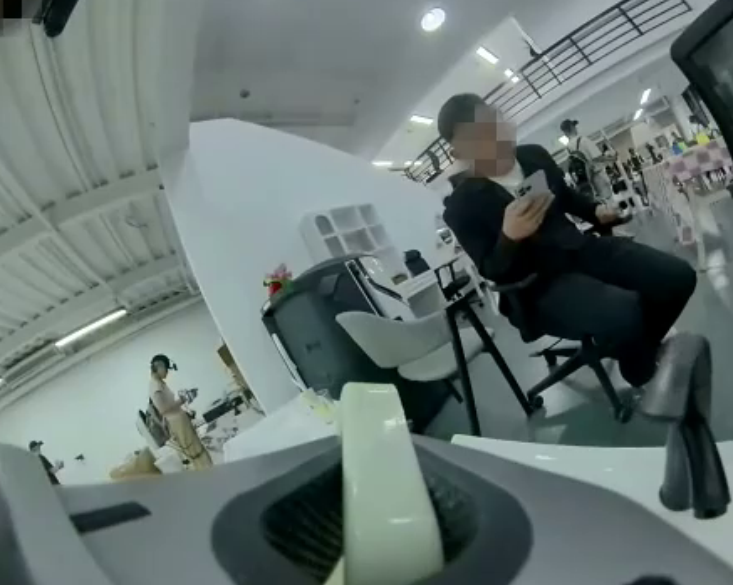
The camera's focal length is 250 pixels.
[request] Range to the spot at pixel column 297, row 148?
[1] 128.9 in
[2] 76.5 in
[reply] 1
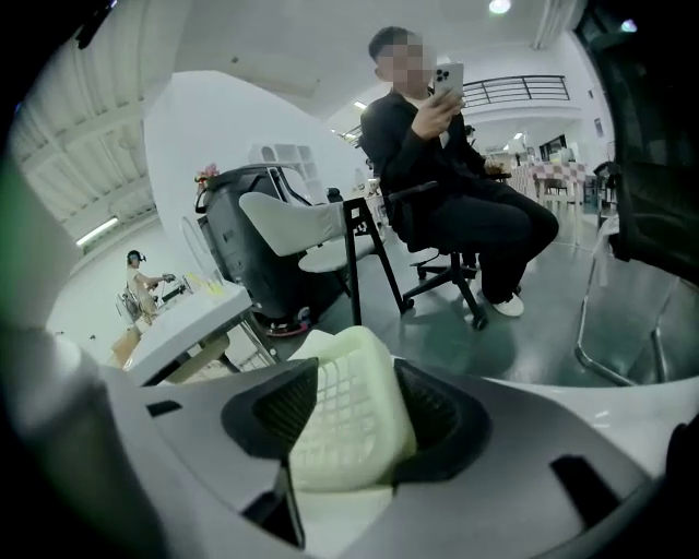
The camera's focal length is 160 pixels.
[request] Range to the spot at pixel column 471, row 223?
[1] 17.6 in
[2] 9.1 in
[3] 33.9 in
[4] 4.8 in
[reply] 1
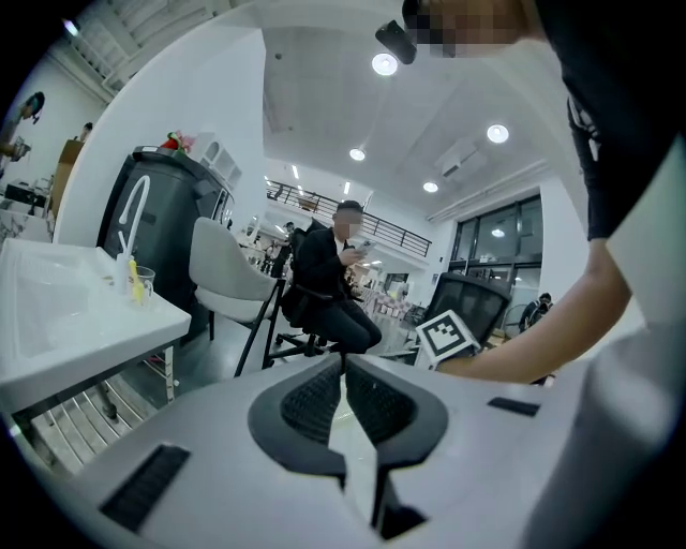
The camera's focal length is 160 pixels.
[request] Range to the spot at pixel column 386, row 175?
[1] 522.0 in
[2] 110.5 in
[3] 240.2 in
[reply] 3
